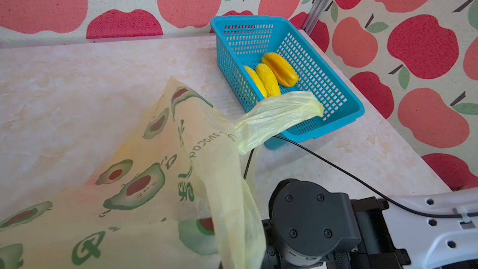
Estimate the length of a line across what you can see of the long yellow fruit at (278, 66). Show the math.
Actual size ~ 11.3 cm
Opposite edges: (267, 52), (293, 85)
Size in pixels = sqrt((293 - 267)**2 + (85 - 52)**2) = 42 px
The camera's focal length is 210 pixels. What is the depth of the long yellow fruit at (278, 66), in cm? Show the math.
Depth = focal length * actual size / size in pixels = 210 * 11.3 / 42 = 56.5 cm
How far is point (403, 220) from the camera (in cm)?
19.1
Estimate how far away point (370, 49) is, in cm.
73.3
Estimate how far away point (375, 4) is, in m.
0.689
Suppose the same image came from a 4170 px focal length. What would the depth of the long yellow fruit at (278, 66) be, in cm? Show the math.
Depth = focal length * actual size / size in pixels = 4170 * 11.3 / 42 = 1121.9 cm
